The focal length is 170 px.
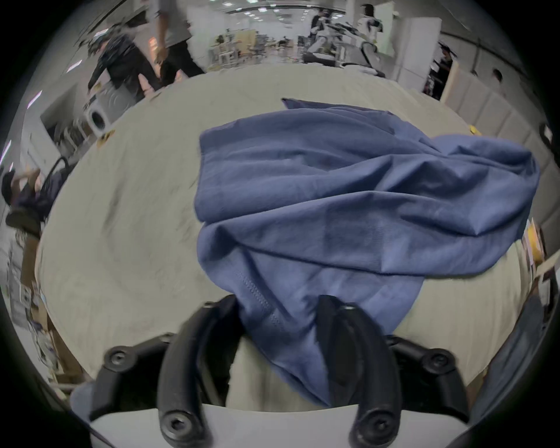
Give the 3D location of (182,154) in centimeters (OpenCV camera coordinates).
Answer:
(-16.6, -12.0, 23.5)

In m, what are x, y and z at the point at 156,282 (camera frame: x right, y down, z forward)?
(-0.133, 0.062, 0.139)

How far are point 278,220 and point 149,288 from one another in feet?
0.524

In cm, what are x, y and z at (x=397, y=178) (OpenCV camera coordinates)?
(13.3, -5.3, 15.5)

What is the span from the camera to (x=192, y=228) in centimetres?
16.7

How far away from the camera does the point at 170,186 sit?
7.88 inches

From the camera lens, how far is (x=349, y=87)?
1.332 ft

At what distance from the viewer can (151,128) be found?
319 mm

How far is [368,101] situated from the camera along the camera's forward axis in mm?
345

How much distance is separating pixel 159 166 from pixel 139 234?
132 millimetres

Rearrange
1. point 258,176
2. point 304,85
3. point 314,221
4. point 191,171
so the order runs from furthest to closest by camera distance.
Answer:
point 304,85
point 191,171
point 258,176
point 314,221

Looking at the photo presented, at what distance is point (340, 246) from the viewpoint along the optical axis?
0.147 m

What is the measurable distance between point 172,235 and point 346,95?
0.531 m

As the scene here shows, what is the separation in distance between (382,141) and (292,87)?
37.4 cm

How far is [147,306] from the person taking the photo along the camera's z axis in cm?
12.7

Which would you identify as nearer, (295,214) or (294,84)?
(295,214)

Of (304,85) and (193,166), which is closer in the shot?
(193,166)

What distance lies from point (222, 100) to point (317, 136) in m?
0.339

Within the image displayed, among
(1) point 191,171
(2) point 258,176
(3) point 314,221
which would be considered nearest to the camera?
(3) point 314,221

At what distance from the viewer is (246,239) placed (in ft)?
0.494

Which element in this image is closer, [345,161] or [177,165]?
[345,161]

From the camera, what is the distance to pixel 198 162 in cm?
21.9

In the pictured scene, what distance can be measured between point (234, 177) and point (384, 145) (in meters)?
0.196
